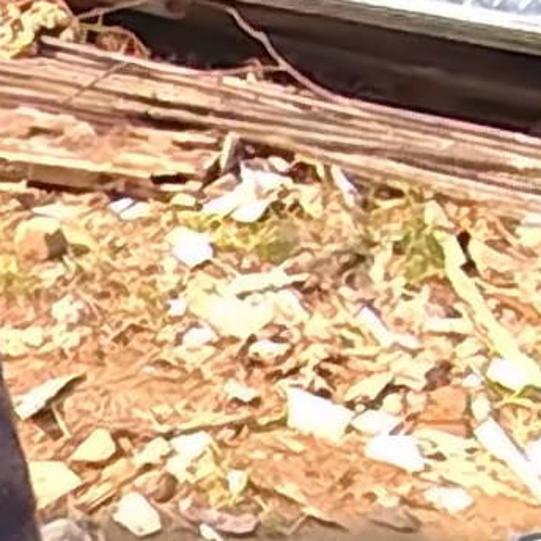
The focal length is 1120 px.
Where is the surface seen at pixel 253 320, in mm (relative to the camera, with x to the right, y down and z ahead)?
(-17, 51, 1163)

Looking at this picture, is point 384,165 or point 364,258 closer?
point 364,258

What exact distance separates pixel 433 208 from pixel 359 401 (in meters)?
0.370

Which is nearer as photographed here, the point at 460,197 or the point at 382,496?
the point at 382,496

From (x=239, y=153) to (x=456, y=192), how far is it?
0.968 ft

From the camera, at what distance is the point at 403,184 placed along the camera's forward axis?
136.9cm

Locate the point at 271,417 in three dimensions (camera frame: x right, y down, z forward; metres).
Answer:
(0.001, 0.135, 1.035)

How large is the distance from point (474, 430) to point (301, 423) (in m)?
0.157

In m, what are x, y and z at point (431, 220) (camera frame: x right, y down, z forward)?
(0.192, -0.059, 1.324)

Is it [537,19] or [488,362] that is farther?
[537,19]

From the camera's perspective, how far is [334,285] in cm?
122.1

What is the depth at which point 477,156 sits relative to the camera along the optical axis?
4.530ft

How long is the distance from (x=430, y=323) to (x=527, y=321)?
11.0 centimetres

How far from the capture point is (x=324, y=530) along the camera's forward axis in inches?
35.84

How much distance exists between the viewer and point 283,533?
90.1 centimetres

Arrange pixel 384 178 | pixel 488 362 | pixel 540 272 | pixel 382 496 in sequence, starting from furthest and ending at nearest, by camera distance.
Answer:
pixel 384 178, pixel 540 272, pixel 488 362, pixel 382 496

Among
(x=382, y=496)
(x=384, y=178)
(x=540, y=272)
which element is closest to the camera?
(x=382, y=496)

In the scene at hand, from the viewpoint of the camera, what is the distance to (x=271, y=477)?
3.167ft

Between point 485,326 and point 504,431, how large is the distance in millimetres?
183

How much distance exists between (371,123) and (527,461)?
60.6 centimetres

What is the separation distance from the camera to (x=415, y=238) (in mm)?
1301

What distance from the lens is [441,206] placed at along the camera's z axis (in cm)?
133.7

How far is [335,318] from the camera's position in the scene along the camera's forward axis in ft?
3.819
